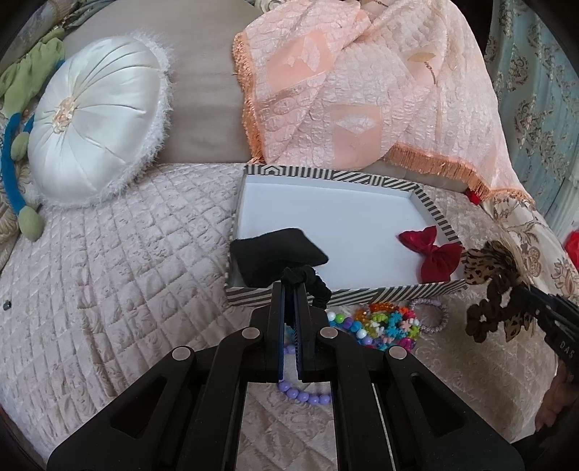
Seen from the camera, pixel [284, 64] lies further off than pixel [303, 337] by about 235 mm.
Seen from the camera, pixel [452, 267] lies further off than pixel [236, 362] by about 181 mm.
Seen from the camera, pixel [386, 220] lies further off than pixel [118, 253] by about 100 mm.
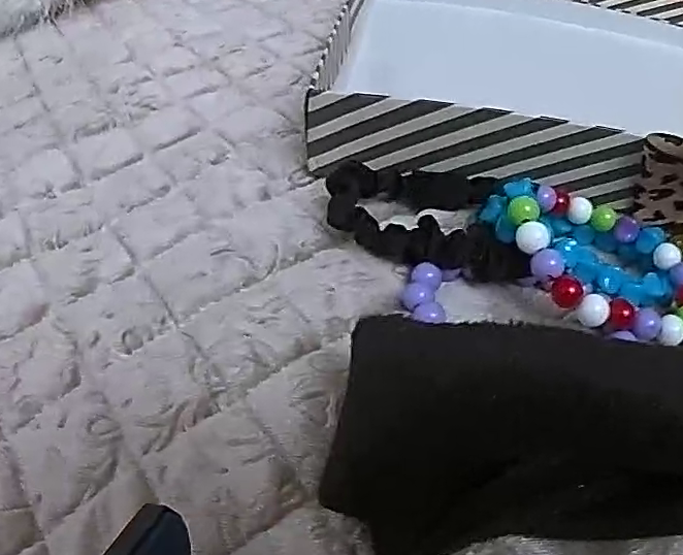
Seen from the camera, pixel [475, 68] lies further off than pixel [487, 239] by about 128 mm.
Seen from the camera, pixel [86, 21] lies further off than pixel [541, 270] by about 226 mm.
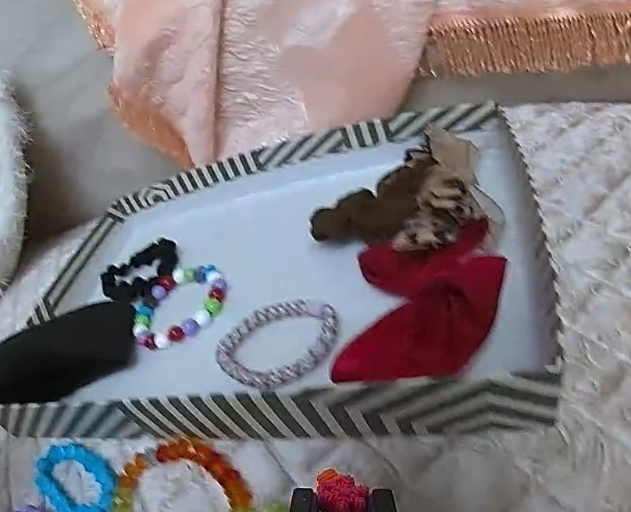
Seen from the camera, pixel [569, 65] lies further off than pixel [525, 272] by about 119 mm.
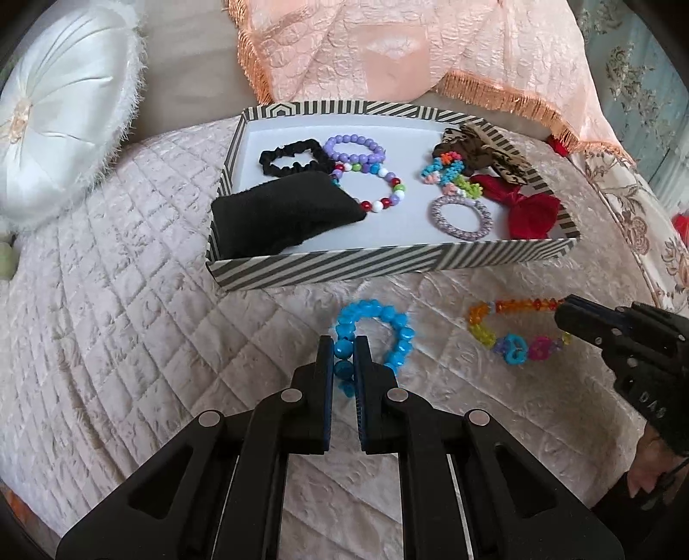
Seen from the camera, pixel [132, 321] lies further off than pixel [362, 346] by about 43 mm.
